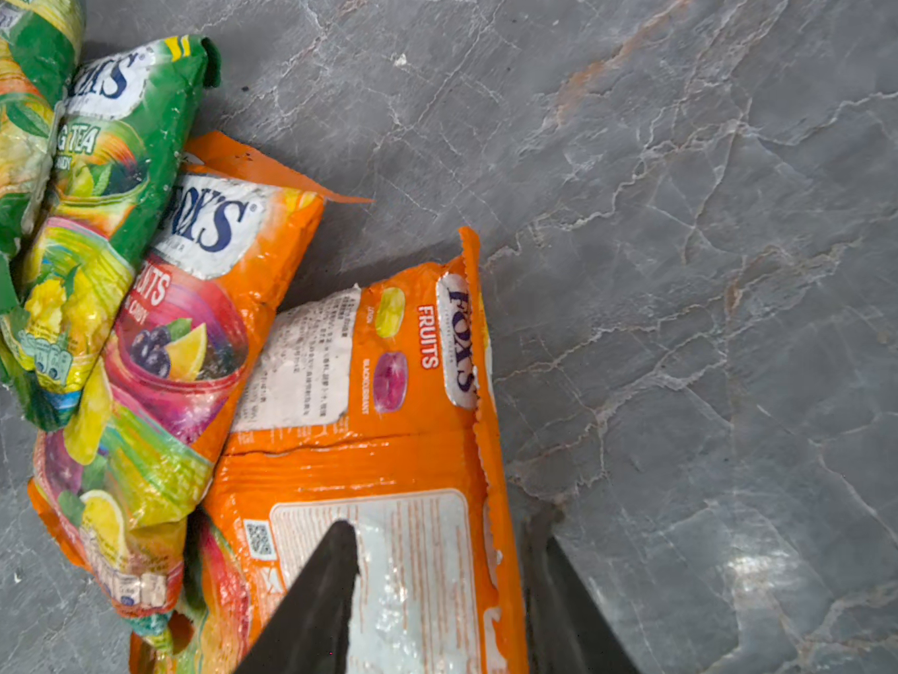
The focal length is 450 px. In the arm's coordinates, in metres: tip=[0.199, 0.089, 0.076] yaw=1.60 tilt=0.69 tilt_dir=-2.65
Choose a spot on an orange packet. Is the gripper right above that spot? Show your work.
Orange packet: pixel (403, 404)
Where the gripper would land: (469, 502)
Error right in the picture: about -0.020 m
Error up in the picture: about 0.024 m
Picture right, in the arm's axes = (cos(yaw), sin(yaw)) = (cos(1.60), sin(1.60)) = (-0.029, 1.000)
Picture up, in the arm's axes = (-sin(yaw), cos(yaw)) = (-1.000, -0.029)
Move = error right * picture right + error up * picture up = -0.020 * (-0.029, 1.000) + 0.024 * (-1.000, -0.029) = (-0.023, -0.021) m
New position = tip + move = (0.199, 0.089) + (-0.023, -0.021) = (0.176, 0.068) m
Length of the move = sqrt((-0.023)^2 + (-0.021)^2) = 0.031 m
Lined up (within 0.02 m)? 0.031 >= 0.02, so no
